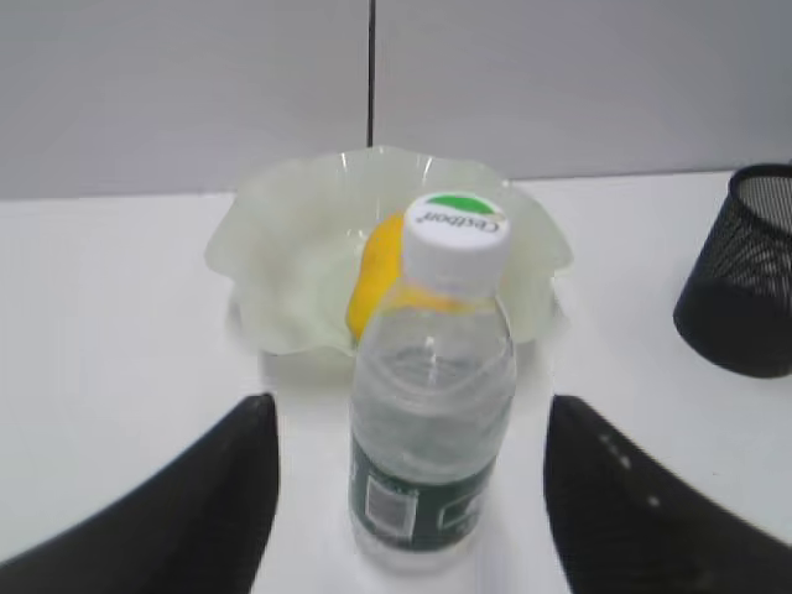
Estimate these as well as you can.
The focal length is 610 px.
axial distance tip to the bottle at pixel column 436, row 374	7.2 centimeters
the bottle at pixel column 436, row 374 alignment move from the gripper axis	right by 1.0 centimeters / down by 2.4 centimeters
